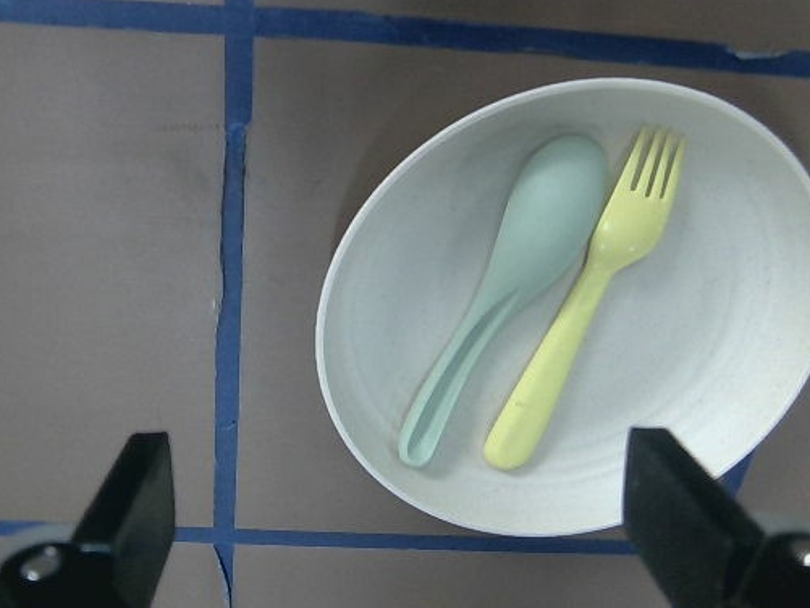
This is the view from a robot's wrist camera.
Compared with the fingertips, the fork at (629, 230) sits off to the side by 9.0 cm right.
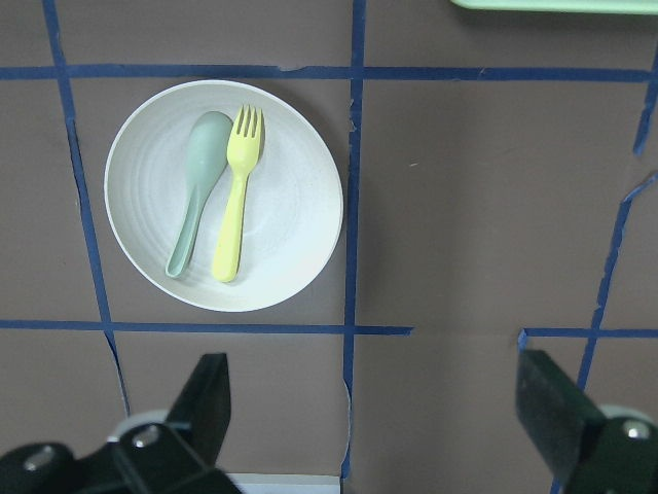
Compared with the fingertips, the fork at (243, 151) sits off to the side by 9.3 cm left.
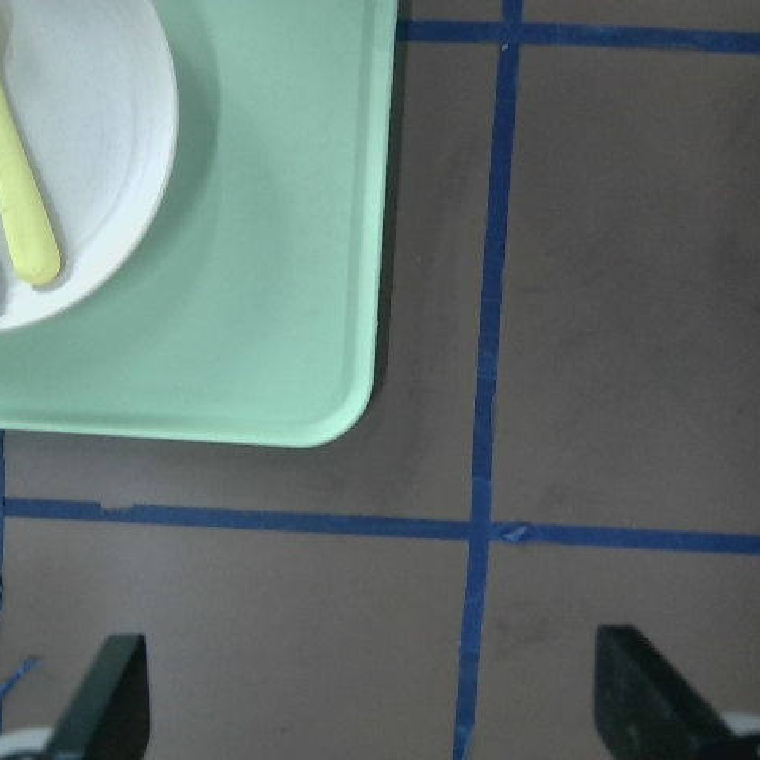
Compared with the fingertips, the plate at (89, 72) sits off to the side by 11.8 cm left.
